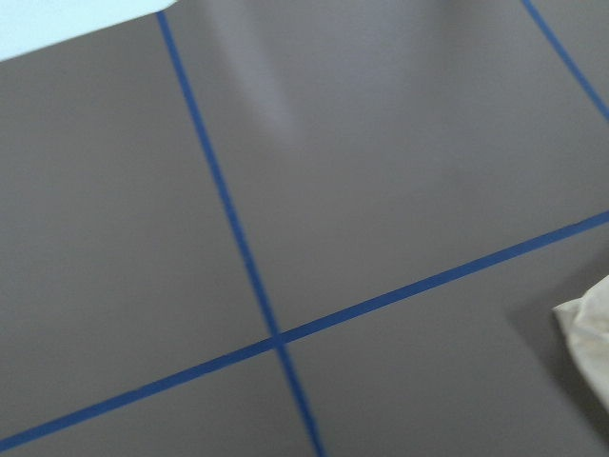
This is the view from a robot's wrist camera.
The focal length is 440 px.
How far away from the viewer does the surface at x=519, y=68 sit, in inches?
18.5 in
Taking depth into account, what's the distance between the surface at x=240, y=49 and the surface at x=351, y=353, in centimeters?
36.8 cm
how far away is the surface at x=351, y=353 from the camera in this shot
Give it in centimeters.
40.8 cm
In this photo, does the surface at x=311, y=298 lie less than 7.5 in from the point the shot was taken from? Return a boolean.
false
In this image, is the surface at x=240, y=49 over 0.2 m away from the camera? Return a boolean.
true
